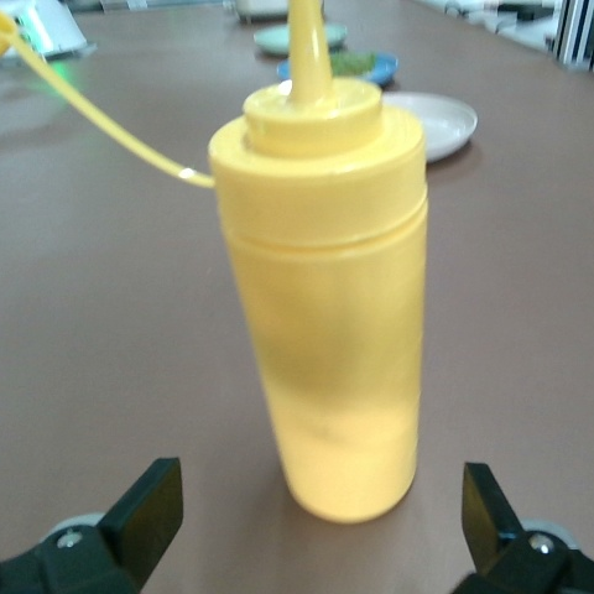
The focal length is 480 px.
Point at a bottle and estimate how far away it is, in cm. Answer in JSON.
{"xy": [321, 185], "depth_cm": 11.2}
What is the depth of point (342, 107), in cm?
11.7
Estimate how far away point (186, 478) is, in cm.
23.2
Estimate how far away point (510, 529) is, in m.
0.11
